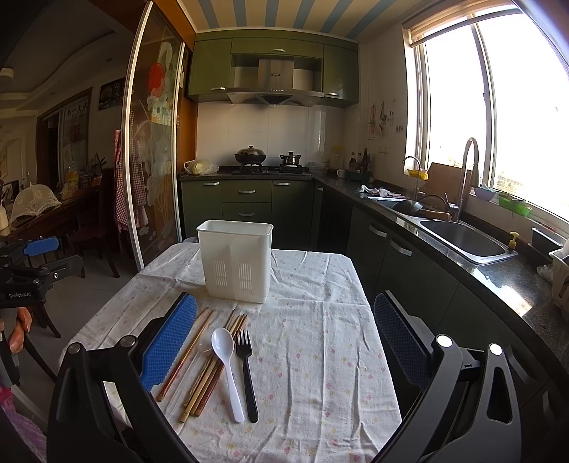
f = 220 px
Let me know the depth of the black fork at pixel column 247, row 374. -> 276 millimeters
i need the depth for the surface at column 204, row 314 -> 400 millimeters
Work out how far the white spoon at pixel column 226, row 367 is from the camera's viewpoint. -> 273 millimeters
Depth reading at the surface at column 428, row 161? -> 1306 millimeters
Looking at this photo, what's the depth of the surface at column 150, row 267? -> 541 millimeters
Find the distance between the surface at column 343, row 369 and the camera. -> 289 millimeters
